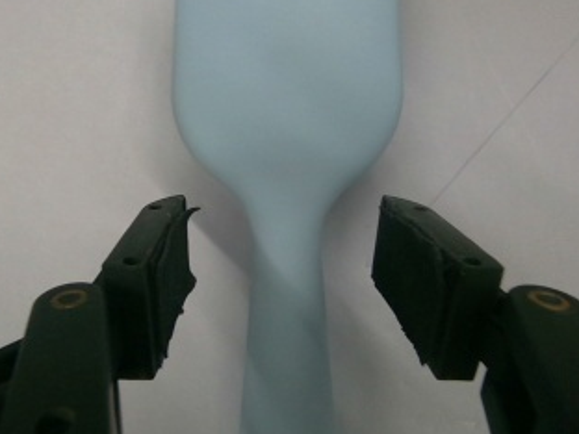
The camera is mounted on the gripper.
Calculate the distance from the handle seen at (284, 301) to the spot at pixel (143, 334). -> 3.7cm
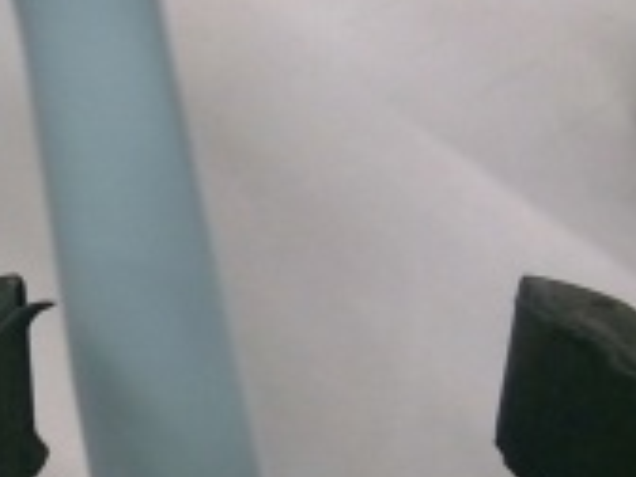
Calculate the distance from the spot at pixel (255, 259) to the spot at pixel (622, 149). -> 11.9cm
